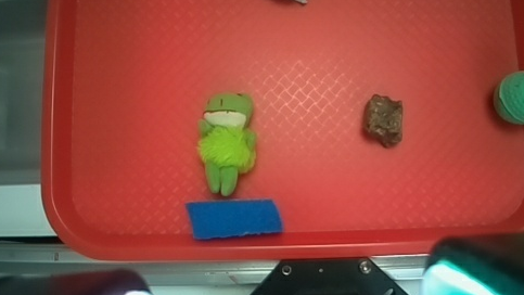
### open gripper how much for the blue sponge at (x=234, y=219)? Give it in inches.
About 1.2in.

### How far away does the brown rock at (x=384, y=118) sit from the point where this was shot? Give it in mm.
About 270mm.

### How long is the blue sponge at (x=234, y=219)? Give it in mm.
around 68mm

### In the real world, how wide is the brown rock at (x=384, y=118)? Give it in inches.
Maybe 1.2in.

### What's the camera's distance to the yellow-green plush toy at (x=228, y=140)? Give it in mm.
268mm from the camera.

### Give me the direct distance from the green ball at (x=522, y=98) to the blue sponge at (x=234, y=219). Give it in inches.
Estimated: 9.3in.

